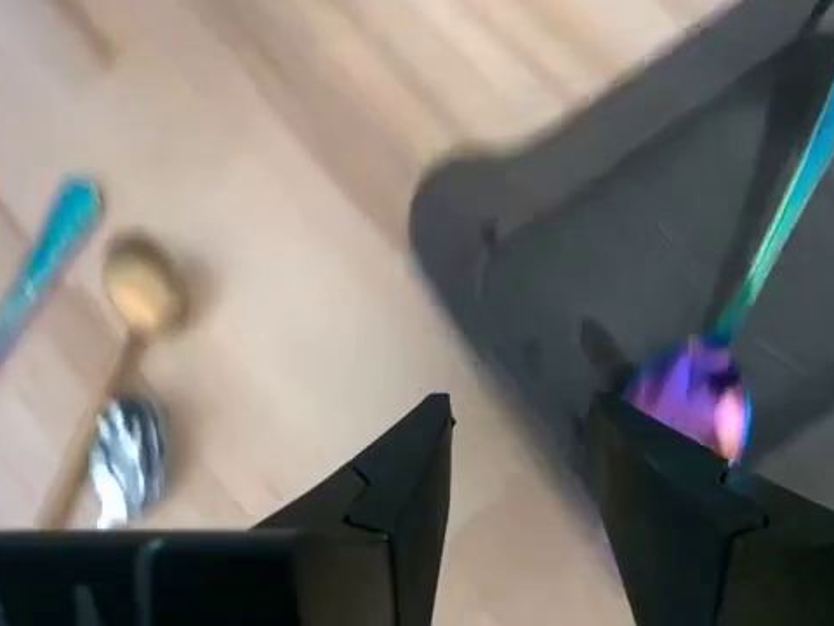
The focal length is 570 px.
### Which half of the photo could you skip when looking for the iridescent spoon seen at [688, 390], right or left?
Left

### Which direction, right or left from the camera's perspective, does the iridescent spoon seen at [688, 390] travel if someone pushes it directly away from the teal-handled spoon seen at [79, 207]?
Right

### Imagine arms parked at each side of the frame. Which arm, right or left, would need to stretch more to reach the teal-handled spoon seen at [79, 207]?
Right

